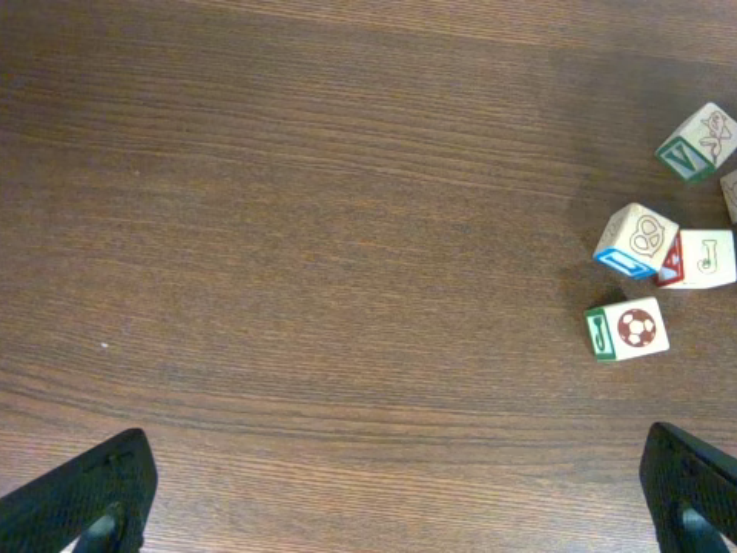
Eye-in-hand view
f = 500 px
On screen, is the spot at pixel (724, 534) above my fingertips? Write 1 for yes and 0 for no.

0

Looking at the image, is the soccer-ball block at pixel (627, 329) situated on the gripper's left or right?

right

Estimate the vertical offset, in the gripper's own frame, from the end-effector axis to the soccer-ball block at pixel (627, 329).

7.3 cm down

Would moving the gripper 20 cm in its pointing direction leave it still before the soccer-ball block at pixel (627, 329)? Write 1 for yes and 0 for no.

0

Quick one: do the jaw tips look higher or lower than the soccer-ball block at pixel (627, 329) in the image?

lower

